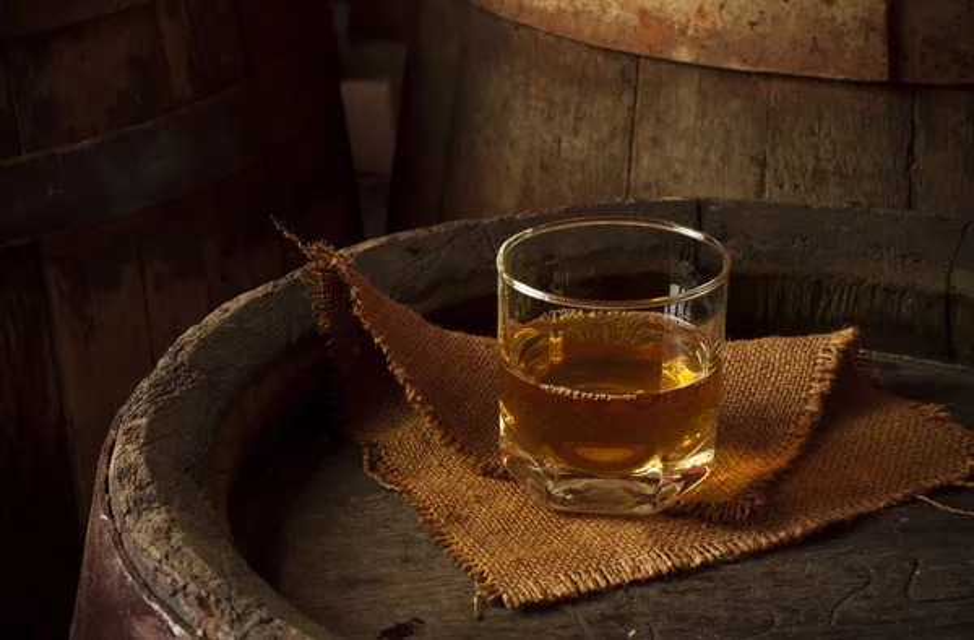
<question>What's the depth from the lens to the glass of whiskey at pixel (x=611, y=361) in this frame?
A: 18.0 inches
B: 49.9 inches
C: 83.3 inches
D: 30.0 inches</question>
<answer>D</answer>
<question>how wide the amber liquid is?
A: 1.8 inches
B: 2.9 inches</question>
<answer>B</answer>
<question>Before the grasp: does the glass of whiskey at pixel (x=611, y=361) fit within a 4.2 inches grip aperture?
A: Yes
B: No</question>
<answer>A</answer>
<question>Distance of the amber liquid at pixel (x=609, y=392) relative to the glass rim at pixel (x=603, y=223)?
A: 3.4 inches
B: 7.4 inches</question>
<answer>A</answer>
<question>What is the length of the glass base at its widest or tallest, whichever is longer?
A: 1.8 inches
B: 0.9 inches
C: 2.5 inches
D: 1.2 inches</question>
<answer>C</answer>
